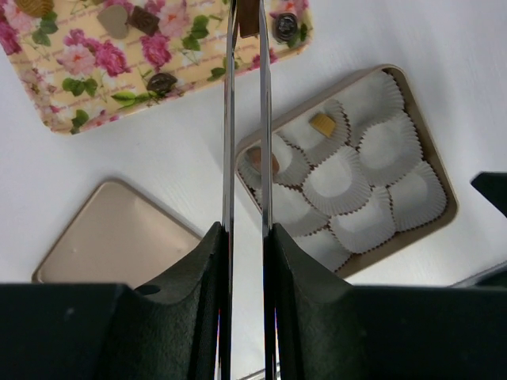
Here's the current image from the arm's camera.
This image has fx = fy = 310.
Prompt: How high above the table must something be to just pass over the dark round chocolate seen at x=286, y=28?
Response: Measured up from the table, the highest point of the dark round chocolate seen at x=286, y=28 is at 1.7 cm.

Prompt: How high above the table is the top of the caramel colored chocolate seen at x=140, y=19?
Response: The top of the caramel colored chocolate seen at x=140, y=19 is 2.0 cm above the table.

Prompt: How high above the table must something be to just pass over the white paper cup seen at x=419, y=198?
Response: The top of the white paper cup seen at x=419, y=198 is 3.5 cm above the table.

